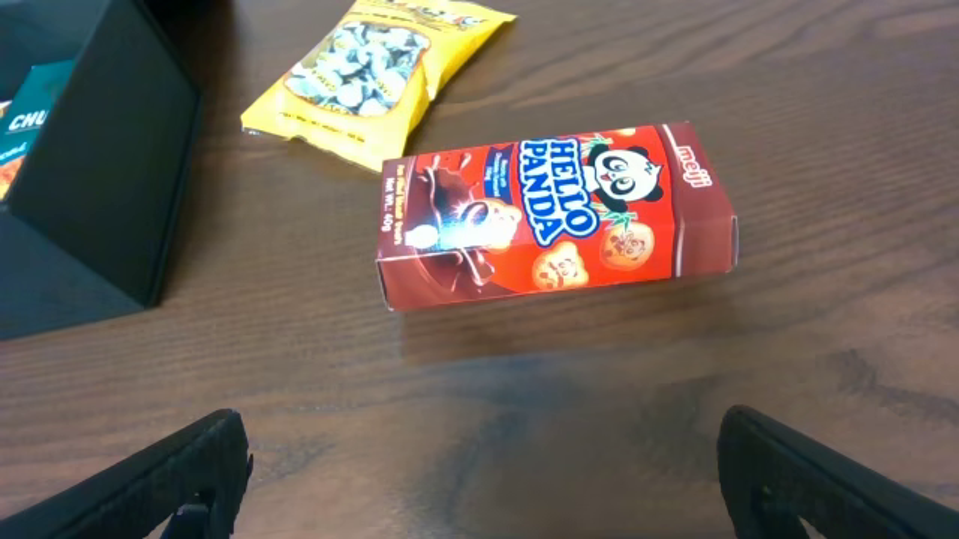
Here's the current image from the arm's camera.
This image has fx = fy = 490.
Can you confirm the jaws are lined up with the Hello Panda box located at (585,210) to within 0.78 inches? no
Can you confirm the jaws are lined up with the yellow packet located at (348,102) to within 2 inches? no
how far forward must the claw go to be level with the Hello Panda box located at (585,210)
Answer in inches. approximately 4.4 inches
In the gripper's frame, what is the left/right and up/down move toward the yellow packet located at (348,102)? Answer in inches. left: 2.9 inches / up: 1.6 inches
